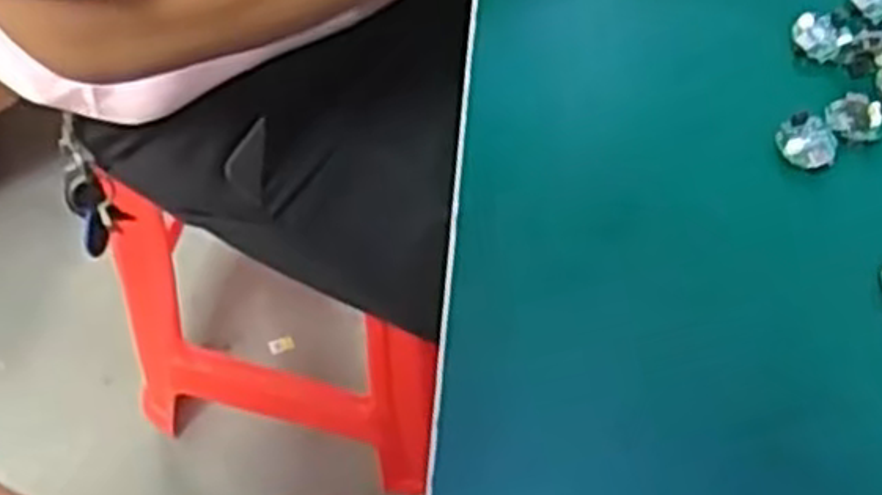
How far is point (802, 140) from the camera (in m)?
0.430
